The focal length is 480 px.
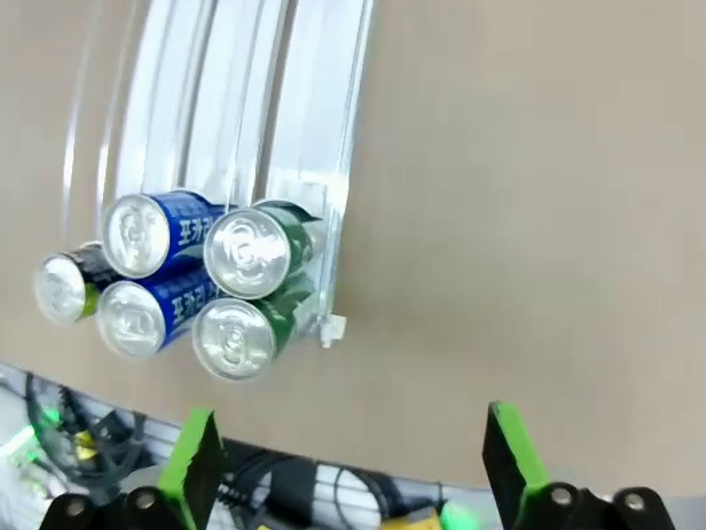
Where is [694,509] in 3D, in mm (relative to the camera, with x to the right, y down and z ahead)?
(1269, 915, 1321)

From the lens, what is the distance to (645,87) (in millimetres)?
353

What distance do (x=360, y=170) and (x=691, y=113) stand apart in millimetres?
310

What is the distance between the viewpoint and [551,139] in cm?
37.1

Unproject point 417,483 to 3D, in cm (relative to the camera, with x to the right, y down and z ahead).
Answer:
(8.3, 28.5, 58.6)

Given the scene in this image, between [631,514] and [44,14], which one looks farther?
[44,14]

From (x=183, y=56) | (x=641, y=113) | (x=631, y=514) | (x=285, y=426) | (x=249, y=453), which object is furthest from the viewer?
(x=249, y=453)

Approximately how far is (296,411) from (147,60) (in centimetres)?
35.3

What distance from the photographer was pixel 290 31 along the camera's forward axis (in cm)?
37.9

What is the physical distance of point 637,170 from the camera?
364mm

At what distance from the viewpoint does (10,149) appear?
43.5cm

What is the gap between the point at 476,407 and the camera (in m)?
0.41

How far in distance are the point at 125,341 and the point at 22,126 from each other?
12.93 inches

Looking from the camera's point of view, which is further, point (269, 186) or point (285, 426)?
point (285, 426)

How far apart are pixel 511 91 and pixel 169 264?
29.5 cm

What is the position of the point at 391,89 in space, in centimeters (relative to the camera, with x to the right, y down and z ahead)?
(3.1, -14.5, 38.1)

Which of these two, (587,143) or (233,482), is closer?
(587,143)

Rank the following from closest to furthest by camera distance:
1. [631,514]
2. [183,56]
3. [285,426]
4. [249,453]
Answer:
1. [631,514]
2. [183,56]
3. [285,426]
4. [249,453]

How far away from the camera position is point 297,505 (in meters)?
0.59

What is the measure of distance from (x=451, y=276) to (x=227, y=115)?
234 mm

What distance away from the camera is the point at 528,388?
15.82 inches

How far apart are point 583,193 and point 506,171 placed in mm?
70

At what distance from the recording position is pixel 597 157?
368 millimetres
